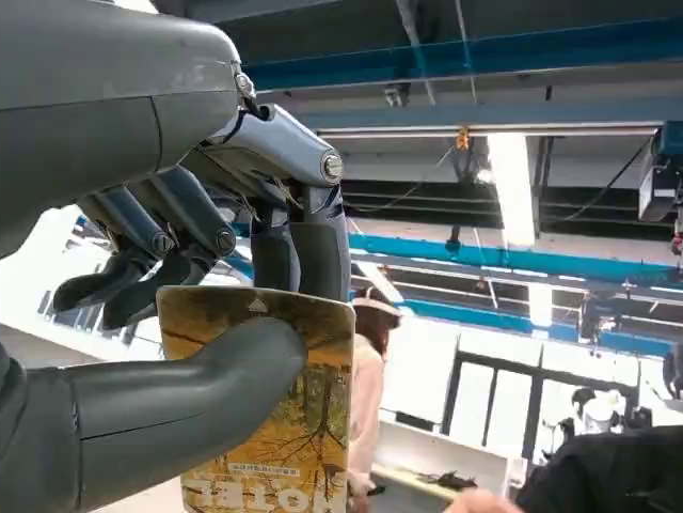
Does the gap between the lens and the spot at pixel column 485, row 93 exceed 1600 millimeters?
yep
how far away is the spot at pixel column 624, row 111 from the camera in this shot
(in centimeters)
approximately 213 centimeters
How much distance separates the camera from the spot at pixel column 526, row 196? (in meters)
approximately 2.79 meters
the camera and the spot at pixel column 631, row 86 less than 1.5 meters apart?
nope
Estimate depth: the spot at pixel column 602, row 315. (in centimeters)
approximately 352 centimeters
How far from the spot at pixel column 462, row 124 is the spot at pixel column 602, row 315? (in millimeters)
approximately 2066 millimeters
